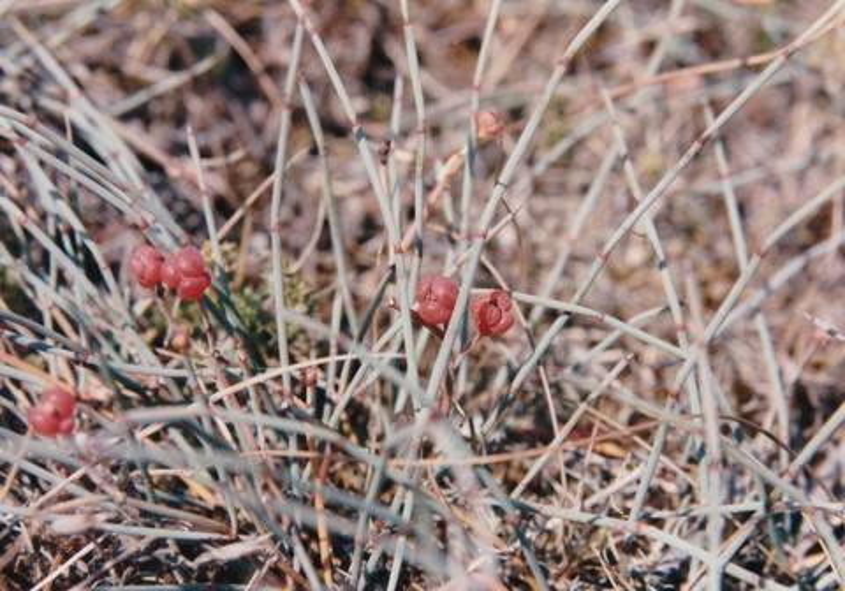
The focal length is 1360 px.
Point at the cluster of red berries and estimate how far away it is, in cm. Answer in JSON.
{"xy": [479, 306], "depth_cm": 19.4}
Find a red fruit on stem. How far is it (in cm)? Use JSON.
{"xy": [187, 273], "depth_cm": 18.8}
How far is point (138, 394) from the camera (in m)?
0.214
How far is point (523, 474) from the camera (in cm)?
23.2
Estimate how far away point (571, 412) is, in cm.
23.8
